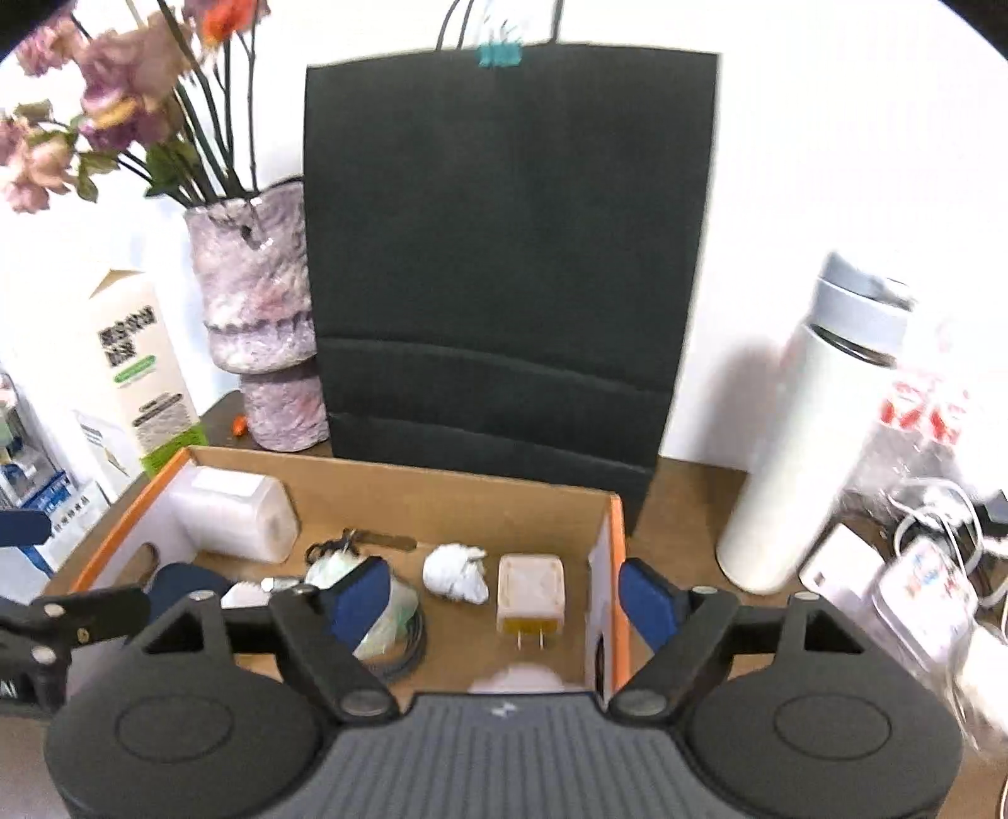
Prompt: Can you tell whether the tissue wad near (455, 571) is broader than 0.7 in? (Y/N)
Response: Y

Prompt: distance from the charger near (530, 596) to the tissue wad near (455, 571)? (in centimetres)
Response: 5.1 cm

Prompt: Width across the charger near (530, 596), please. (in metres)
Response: 0.039 m

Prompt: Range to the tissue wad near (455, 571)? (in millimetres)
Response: 286 mm

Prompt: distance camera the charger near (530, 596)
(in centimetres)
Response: 26.3 cm

